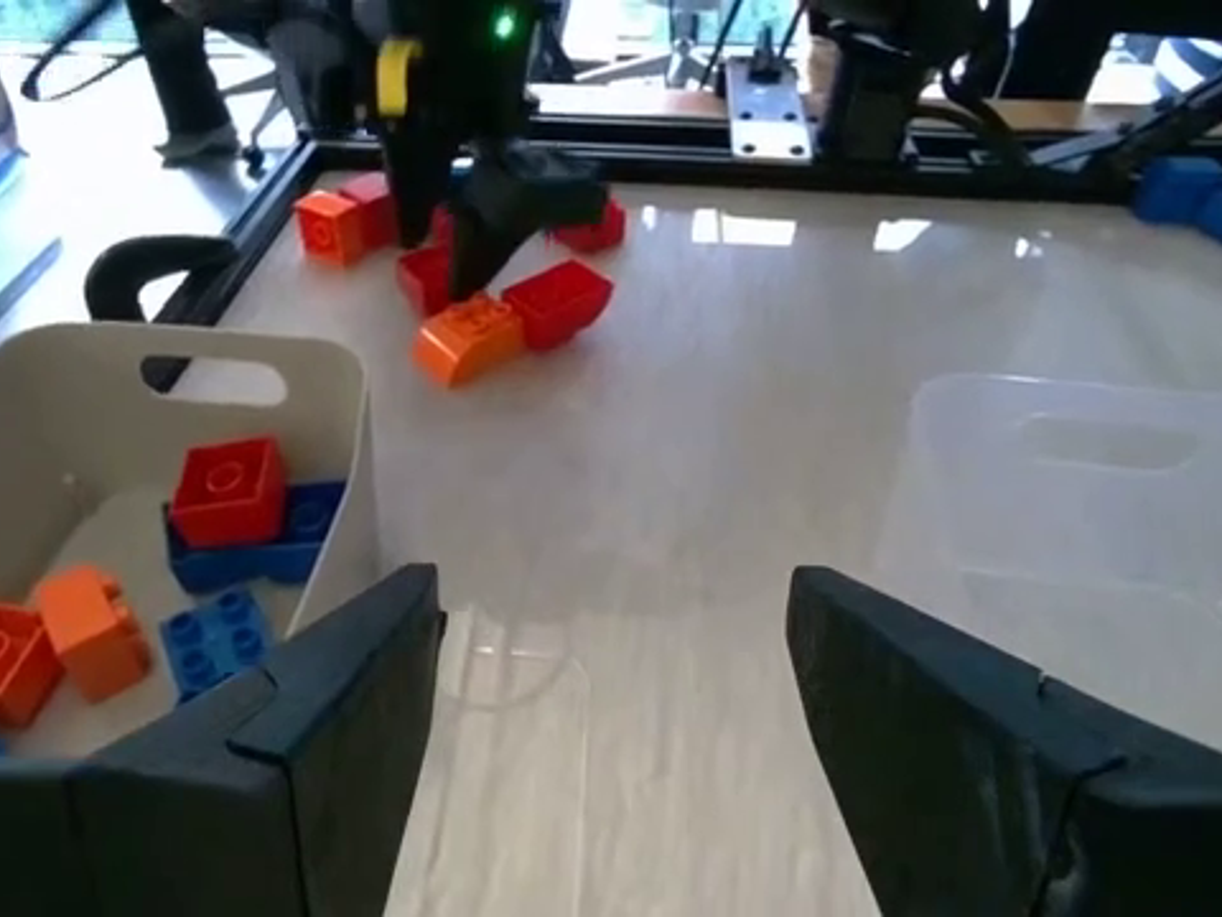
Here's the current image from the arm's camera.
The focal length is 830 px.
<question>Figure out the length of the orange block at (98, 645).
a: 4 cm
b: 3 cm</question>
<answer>a</answer>
